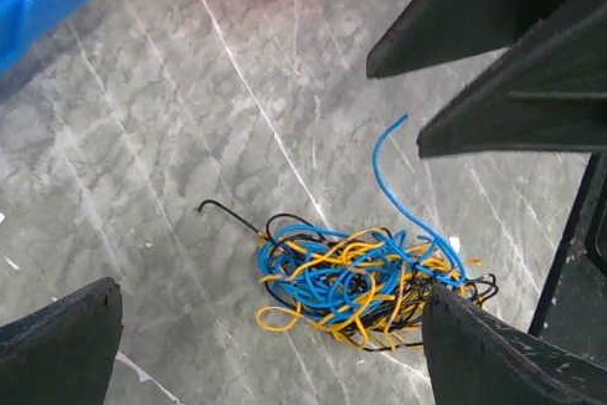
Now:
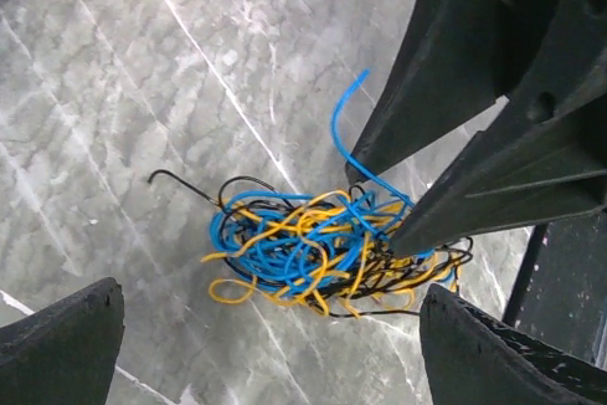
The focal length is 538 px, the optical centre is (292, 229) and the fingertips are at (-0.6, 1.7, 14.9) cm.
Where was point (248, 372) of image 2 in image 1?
[280, 402]
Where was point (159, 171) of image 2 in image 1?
[209, 201]
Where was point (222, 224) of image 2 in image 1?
[270, 253]
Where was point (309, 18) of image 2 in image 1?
[350, 75]
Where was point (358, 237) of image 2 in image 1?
[392, 271]
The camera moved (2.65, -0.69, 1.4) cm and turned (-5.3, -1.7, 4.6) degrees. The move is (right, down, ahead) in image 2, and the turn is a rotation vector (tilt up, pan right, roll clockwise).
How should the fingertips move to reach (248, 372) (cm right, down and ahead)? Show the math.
In image 1: (280, 402)
Lens distortion: small
With the camera's turn undone = (280, 402) rotated by (5.3, 1.7, -4.6) degrees = (308, 348)
Disparity in x = 308 - 248 = 60 px
Pixels from centre = 308 - 292 = 16 px
Depth = (focal length × move right - pixels from centre × move ahead) / disparity = (538 × 2.65 - 16 × 1.4) / 60 = (1425.7 - 22.4) / 60 = 1403.3 / 60 = 23.4 cm
Right of the camera = (x - centre x) × depth / focal length = (248 - 292) × 23.4 / 538 = -1.9 cm
Down from the camera = (y - centre y) × depth / focal length = (372 - 229) × 23.4 / 538 = 6.2 cm
From the fingertips = (right, down, depth) - fingertips = (-1.9, 6.2, 23.4) - (-0.6, 1.7, 14.9) = (-1.3, 4.5, 8.5) cm
Between the fingers? no
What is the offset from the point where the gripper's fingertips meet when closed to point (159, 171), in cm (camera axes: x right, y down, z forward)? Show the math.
In image 1: (209, 201)
Lens distortion: small
With the camera's turn undone = (209, 201) rotated by (5.3, 1.7, -4.6) degrees = (221, 157)
Disparity in x = 221 - 159 = 62 px
Pixels from centre = 221 - 292 = -71 px
Depth = (focal length × move right - pixels from centre × move ahead) / disparity = (538 × 2.65 - (-71) × 1.4) / 62 = (1425.7 - (-99.4)) / 62 = 1525.1 / 62 = 24.6 cm
Right of the camera = (x - centre x) × depth / focal length = (159 - 292) × 24.6 / 538 = -6.1 cm
Down from the camera = (y - centre y) × depth / focal length = (171 - 229) × 24.6 / 538 = -2.7 cm
From the fingertips = (right, down, depth) - fingertips = (-6.1, -2.7, 24.6) - (-0.6, 1.7, 14.9) = (-5.5, -4.4, 9.7) cm
Between the fingers? no
